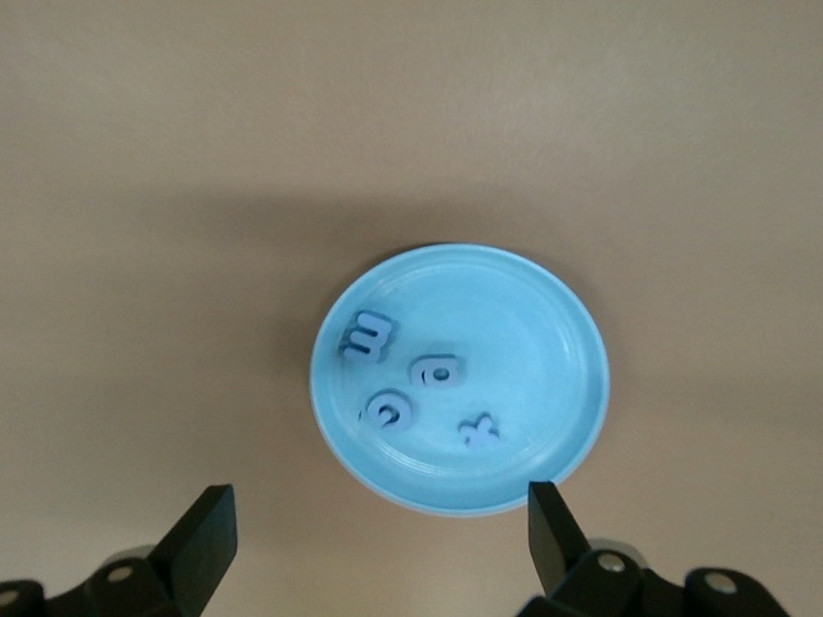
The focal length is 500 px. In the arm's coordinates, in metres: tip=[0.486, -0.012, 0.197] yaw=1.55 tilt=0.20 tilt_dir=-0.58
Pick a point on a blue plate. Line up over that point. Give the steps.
Blue plate: pixel (461, 365)
Where the gripper would land: (424, 320)
Gap right in the picture ≈ 0.026 m
Gap up in the picture ≈ -0.032 m
Picture right, in the arm's axes = (cos(yaw), sin(yaw)) = (cos(1.55), sin(1.55)) = (0.021, 1.000)
Picture up, in the arm's axes = (-sin(yaw), cos(yaw)) = (-1.000, 0.021)
Move = gap right × picture right + gap up × picture up = 0.026 × (0.021, 1.000) + (-0.032) × (-1.000, 0.021) = (0.033, 0.025) m
Target = tip + move = (0.486, -0.012) + (0.033, 0.025) = (0.519, 0.013) m
Length of the move = √(0.033² + 0.025²) = 0.041 m
Lined up before the move (within 0.02 m)? 0.041 ≥ 0.02, so no
